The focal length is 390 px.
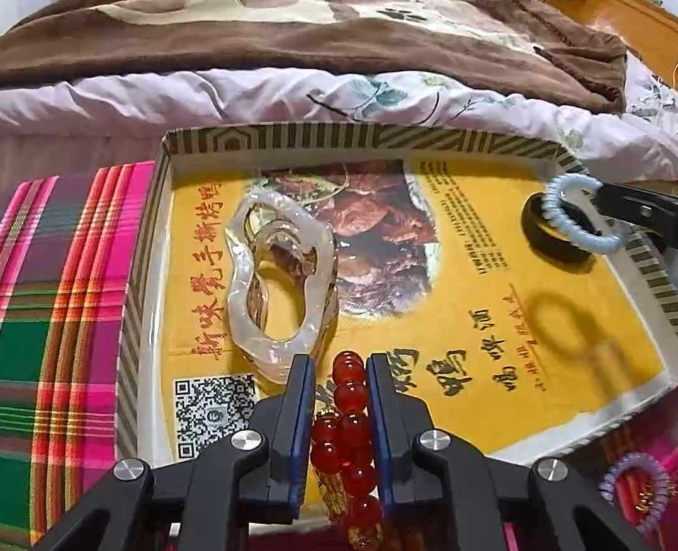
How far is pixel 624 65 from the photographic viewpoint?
846 millimetres

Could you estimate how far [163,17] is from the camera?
586 mm

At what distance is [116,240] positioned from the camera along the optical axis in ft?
0.68

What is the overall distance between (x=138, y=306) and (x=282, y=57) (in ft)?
1.60

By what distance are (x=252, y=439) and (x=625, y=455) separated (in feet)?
0.68

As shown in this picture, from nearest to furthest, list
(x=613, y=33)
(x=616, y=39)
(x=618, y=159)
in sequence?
(x=618, y=159) < (x=616, y=39) < (x=613, y=33)

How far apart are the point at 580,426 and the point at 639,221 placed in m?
0.11

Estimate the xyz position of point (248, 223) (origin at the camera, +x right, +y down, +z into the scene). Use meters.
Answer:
(-0.042, -0.024, 0.177)

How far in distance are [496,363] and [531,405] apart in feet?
0.10

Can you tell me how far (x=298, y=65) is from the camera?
1.689ft

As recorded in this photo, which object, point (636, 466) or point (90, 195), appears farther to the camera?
point (90, 195)

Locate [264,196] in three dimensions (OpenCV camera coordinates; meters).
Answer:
(-0.036, -0.039, 0.185)

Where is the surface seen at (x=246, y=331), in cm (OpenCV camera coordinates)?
(-3.5, 2.2, 14.5)

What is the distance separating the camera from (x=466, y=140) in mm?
281

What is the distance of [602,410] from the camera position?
0.17 m

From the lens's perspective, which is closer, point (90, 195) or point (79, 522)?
point (79, 522)

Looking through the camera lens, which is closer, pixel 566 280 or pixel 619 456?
pixel 619 456

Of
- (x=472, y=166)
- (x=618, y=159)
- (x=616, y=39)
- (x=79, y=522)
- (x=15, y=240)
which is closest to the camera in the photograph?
(x=79, y=522)

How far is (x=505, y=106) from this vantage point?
53.0 cm

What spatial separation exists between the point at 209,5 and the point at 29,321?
782mm

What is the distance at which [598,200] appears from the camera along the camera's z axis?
177 mm

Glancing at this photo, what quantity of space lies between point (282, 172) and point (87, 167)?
0.40 metres

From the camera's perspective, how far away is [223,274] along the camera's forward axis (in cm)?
20.0
